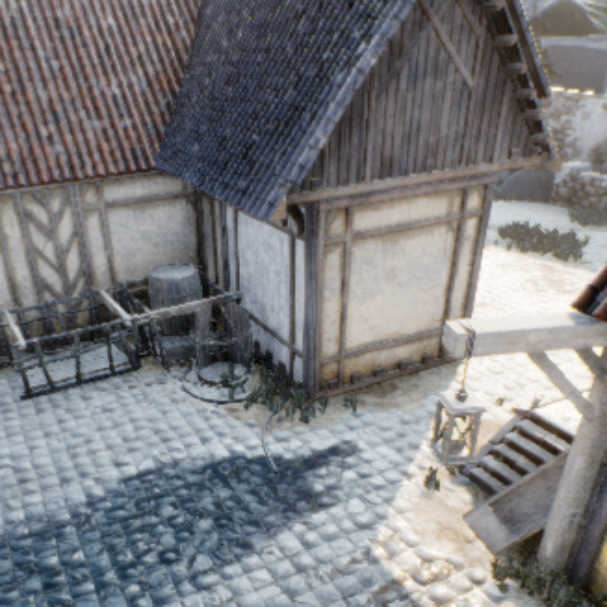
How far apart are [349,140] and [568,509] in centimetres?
505

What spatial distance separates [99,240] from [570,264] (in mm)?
10797

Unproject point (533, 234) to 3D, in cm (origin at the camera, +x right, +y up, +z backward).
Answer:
(586, 158, -1691)

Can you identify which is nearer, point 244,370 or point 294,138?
point 294,138

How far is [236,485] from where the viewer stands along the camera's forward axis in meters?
7.24

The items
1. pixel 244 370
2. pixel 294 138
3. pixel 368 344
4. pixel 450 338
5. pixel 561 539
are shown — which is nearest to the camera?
pixel 450 338

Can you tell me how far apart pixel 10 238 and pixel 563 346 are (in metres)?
8.87

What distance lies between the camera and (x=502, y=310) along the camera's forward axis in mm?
12577

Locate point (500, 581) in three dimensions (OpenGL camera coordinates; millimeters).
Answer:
(2009, -2859, -5915)

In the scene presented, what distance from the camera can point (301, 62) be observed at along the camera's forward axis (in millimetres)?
8603

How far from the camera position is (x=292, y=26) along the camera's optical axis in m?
9.23

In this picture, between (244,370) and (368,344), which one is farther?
(244,370)

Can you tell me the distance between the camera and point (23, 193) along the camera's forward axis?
998cm

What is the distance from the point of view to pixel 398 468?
765 cm

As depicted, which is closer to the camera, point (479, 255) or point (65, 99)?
point (479, 255)

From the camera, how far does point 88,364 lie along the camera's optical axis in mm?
10038

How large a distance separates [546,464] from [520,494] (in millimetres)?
435

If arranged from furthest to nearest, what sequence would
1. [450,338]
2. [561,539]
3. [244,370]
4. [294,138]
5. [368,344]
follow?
[244,370], [368,344], [294,138], [561,539], [450,338]

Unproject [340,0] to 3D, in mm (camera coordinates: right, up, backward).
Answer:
(395, 3741, -8614)

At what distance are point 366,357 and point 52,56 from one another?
303 inches

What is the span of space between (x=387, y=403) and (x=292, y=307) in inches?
81.3

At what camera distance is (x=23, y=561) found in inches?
232

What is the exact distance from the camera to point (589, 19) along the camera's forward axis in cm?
2526
